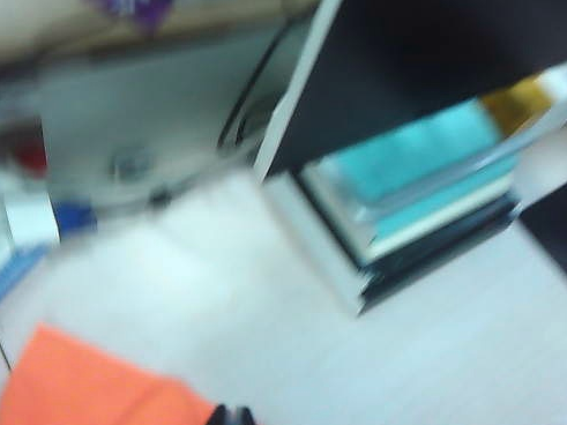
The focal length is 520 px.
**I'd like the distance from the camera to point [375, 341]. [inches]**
23.0

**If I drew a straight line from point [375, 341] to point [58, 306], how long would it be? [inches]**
13.1

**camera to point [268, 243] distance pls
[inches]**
24.1

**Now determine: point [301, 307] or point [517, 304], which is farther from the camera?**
point [517, 304]

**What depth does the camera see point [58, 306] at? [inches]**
19.9

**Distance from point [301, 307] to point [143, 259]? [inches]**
7.1

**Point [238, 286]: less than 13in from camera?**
No.

